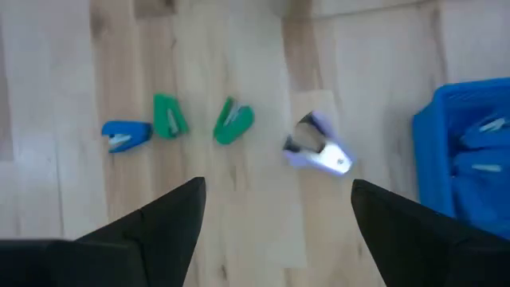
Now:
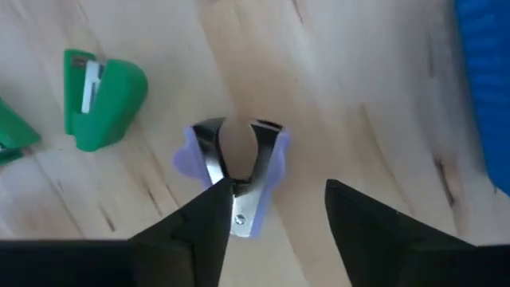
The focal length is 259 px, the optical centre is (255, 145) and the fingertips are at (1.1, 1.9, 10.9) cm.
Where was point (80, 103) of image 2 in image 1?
[224, 120]
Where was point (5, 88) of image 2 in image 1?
[182, 101]
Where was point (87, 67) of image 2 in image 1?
[234, 106]
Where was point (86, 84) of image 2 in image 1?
[230, 112]
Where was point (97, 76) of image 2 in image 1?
[237, 111]
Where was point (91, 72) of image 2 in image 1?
[235, 108]
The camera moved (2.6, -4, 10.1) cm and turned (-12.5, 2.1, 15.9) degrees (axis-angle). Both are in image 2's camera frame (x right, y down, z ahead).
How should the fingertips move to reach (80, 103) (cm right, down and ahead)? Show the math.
In image 1: (224, 120)
Lens distortion: small
With the camera's turn undone = (224, 120) rotated by (12.5, -2.1, -15.9) degrees = (199, 73)
Disparity in x = 199 − 80 = 119 px
Pixels from centre = 199 − 255 = -56 px
Depth = (focal length × move right − pixels from centre × move ahead) / disparity = (259 × 2.6 − (-56) × 10.1) / 119 = (673.4 − (-565.6)) / 119 = 1239 / 119 = 10.4 cm
Right of the camera = (x − centre x) × depth / focal length = (80 − 255) × 10.4 / 259 = -7.0 cm
Down from the camera = (y − centre y) × depth / focal length = (103 − 145) × 10.4 / 259 = -1.7 cm
From the fingertips = (right, down, depth) − fingertips = (-7.0, -1.7, 10.4) − (1.1, 1.9, 10.9) = (-8.1, -3.6, -0.5) cm
Would the fingertips close on that exact spot? no
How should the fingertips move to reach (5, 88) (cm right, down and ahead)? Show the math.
In image 1: (182, 101)
Lens distortion: small
With the camera's turn undone = (182, 101) rotated by (12.5, -2.1, -15.9) degrees = (149, 65)
Disparity in x = 149 − 5 = 144 px
Pixels from centre = 149 − 255 = -106 px
Depth = (focal length × move right − pixels from centre × move ahead) / disparity = (259 × 2.6 − (-106) × 10.1) / 144 = (673.4 − (-1070.6)) / 144 = 1744 / 144 = 12.1 cm
Right of the camera = (x − centre x) × depth / focal length = (5 − 255) × 12.1 / 259 = -11.7 cm
Down from the camera = (y − centre y) × depth / focal length = (88 − 145) × 12.1 / 259 = -2.7 cm
From the fingertips = (right, down, depth) − fingertips = (-11.7, -2.7, 12.1) − (1.1, 1.9, 10.9) = (-12.8, -4.6, 1.2) cm
Would the fingertips close on that exact spot? no
